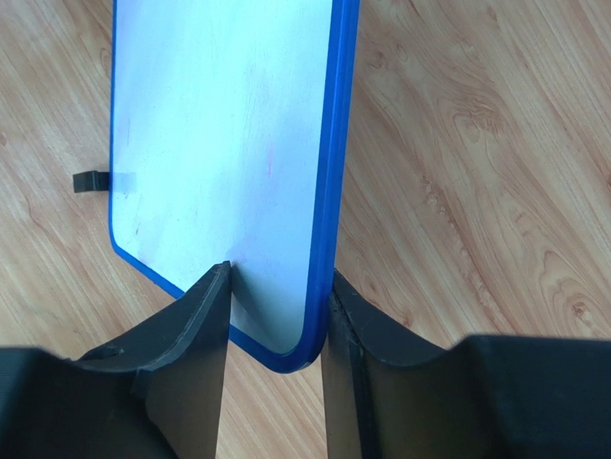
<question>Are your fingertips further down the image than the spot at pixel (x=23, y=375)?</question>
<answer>no</answer>
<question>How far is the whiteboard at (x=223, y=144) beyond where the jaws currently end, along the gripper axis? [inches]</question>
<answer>about 1.5 inches</answer>
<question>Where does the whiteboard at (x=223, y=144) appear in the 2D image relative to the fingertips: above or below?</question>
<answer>above</answer>
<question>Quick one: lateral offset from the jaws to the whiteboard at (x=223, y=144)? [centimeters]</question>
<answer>1.7 centimeters left</answer>
